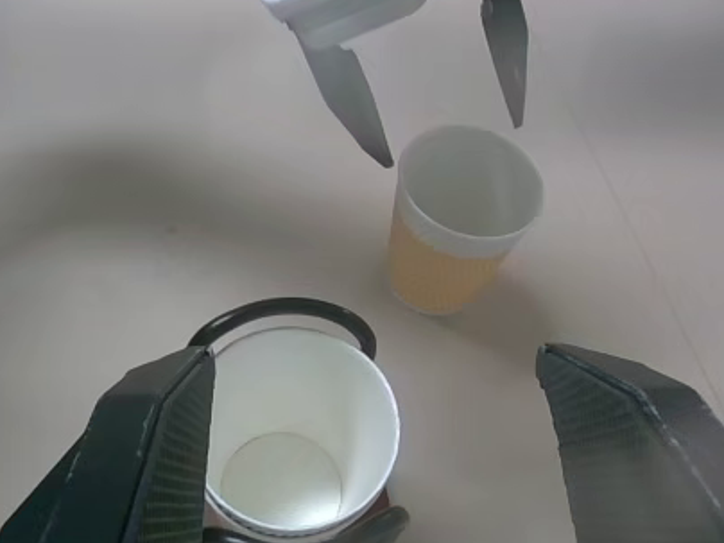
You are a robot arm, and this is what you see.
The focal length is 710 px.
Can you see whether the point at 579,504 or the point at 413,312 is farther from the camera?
point at 413,312
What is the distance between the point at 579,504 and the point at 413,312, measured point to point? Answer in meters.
0.309
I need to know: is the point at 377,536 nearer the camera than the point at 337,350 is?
Yes
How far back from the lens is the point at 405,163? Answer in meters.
0.343
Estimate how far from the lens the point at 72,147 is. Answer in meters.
0.429
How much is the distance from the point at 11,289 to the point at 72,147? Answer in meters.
0.105
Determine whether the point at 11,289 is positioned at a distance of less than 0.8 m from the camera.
Yes
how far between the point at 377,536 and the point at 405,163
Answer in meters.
0.185
